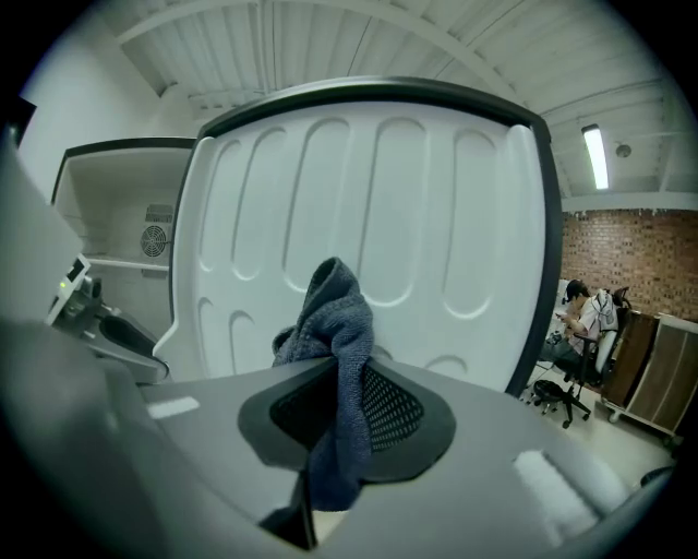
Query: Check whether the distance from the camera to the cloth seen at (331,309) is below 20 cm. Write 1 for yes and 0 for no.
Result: 1
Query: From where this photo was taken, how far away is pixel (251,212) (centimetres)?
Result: About 12.9 cm.
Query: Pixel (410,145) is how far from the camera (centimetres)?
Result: About 10.1 cm.
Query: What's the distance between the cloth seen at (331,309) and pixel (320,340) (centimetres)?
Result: About 2.2 cm.
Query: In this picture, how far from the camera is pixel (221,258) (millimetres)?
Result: About 139 mm.
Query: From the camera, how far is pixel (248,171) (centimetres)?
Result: About 12.9 cm.
